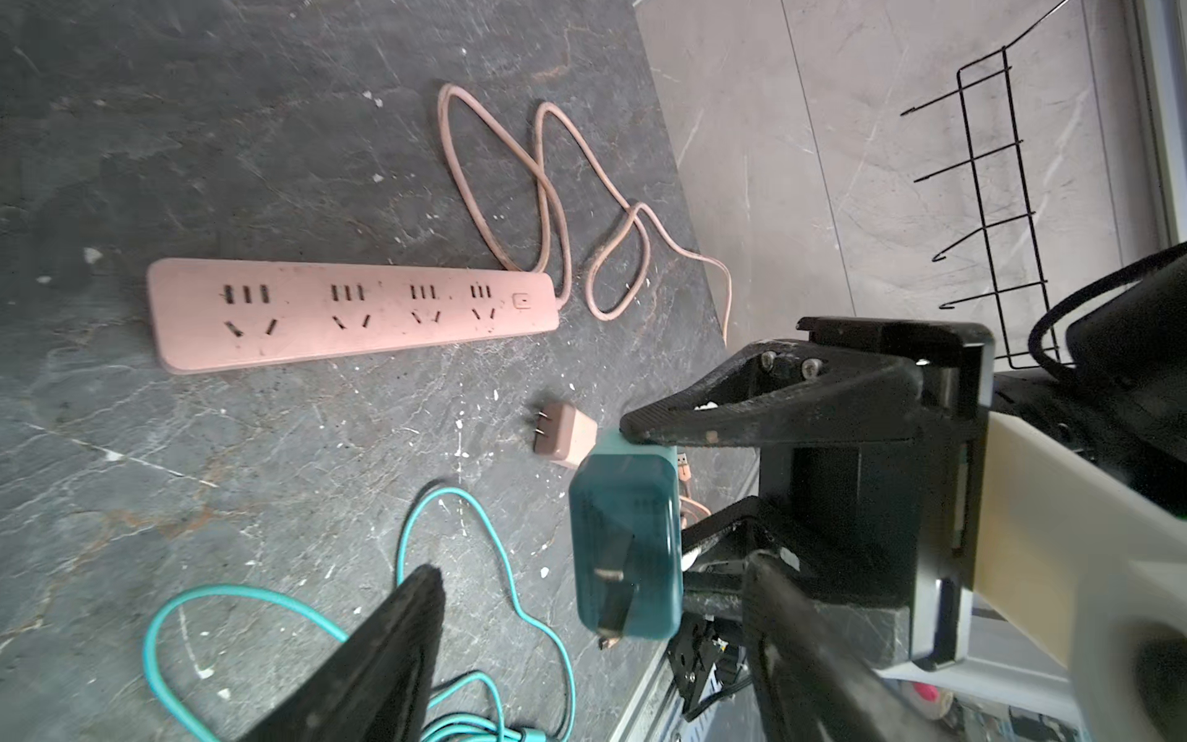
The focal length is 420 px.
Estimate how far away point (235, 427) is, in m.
0.196
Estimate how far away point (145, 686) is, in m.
0.164
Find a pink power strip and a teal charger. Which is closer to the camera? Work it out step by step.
Pink power strip: at (237, 313), depth ≈ 18.2 cm
Teal charger: at (624, 490), depth ≈ 9.9 cm
Depths: 9.9 < 18.2
Closer: teal charger
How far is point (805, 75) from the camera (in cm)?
56.7
